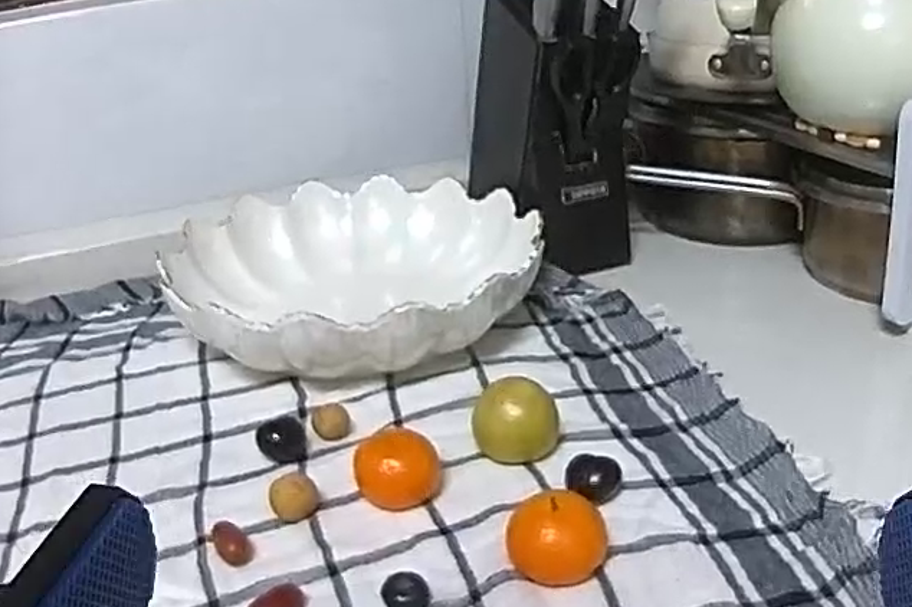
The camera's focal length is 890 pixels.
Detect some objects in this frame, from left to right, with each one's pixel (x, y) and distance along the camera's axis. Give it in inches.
white scalloped bowl: [380, 276], 28.3 in
orange tangerine: [396, 468], 17.2 in
green round fruit: [515, 420], 18.5 in

